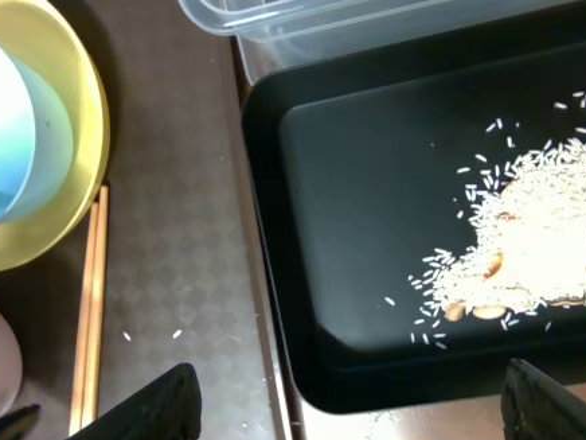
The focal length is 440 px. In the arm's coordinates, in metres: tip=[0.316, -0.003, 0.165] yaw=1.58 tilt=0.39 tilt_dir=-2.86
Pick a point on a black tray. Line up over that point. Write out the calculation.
Black tray: at (366, 121)
Where the gripper would land: (375, 283)
Offset right in the image ≈ -0.006 m
Offset up in the image ≈ 0.097 m
Image right, in the arm's axes = (cos(yaw), sin(yaw)) = (cos(1.58), sin(1.58)) = (-0.009, 1.000)
Image up, in the arm's axes = (-sin(yaw), cos(yaw)) = (-1.000, -0.009)
Move = offset right × image right + offset up × image up = -0.006 × (-0.009, 1.000) + 0.097 × (-1.000, -0.009) = (-0.097, -0.007) m
Goal = tip + move = (0.316, -0.003) + (-0.097, -0.007) = (0.219, -0.010) m
Distance to move = √((-0.097)² + (-0.007)²) = 0.097 m
Already lined up (within 0.02 m)? 0.097 ≥ 0.02, so no
